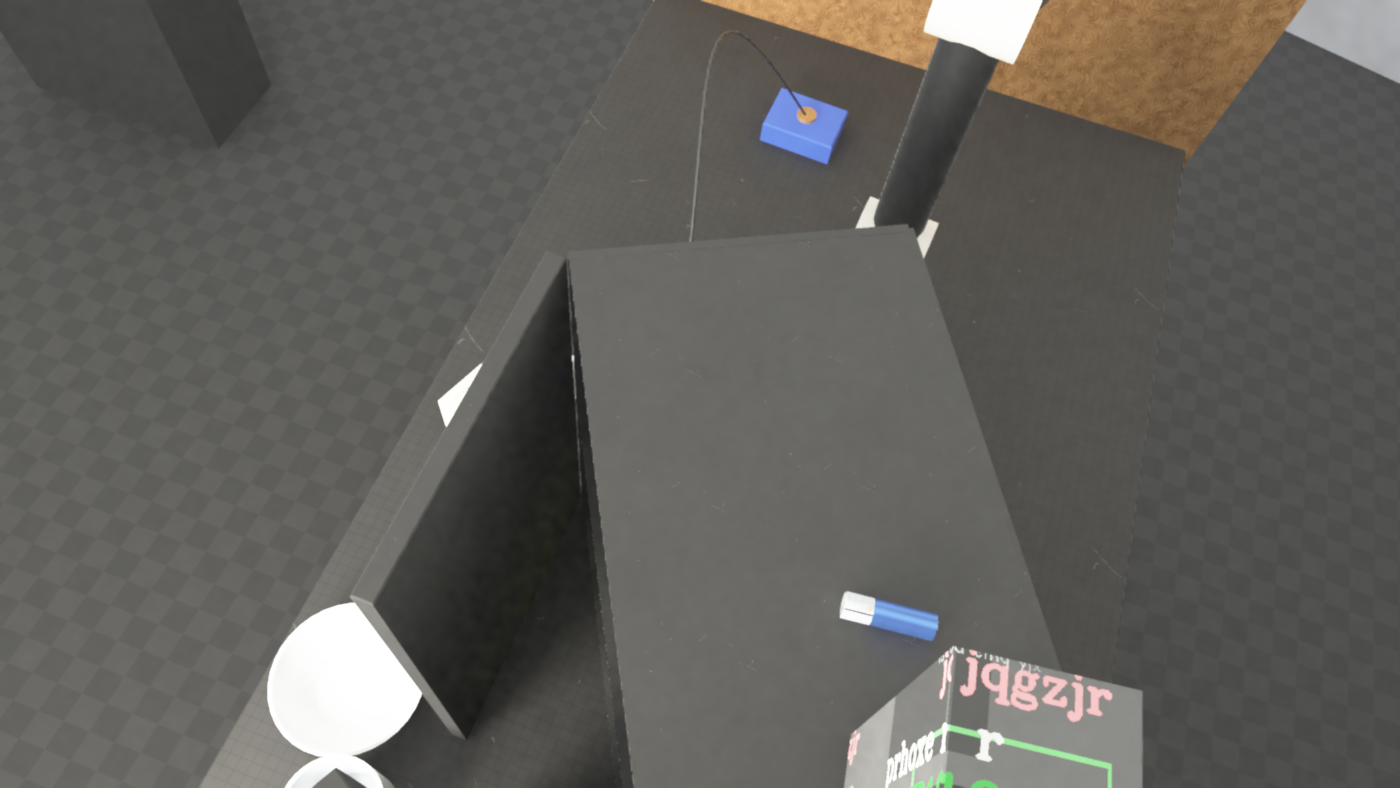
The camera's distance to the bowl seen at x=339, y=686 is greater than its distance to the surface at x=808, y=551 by 319 mm.
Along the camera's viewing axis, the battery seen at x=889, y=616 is 518 mm out.
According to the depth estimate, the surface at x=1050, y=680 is 347 mm from the camera.
